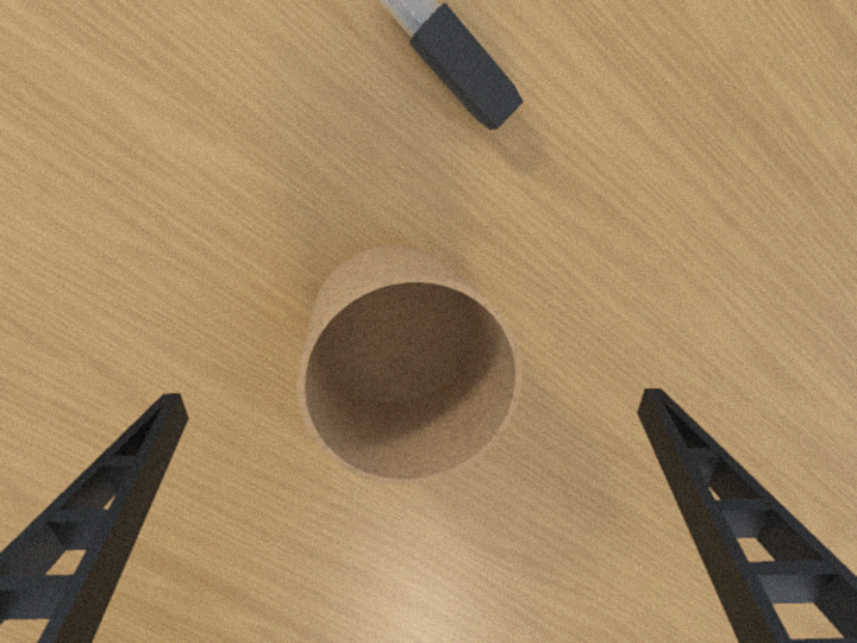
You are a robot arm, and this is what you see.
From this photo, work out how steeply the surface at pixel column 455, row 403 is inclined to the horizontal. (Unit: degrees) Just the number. 89
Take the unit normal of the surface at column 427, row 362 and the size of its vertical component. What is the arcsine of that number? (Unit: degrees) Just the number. 90
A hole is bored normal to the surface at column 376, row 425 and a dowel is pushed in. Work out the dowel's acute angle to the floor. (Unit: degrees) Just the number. 1
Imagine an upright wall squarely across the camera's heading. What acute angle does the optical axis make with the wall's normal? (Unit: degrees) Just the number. 71
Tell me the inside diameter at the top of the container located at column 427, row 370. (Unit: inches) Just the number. 2.4
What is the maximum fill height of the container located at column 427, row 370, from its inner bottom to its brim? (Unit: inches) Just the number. 2.1
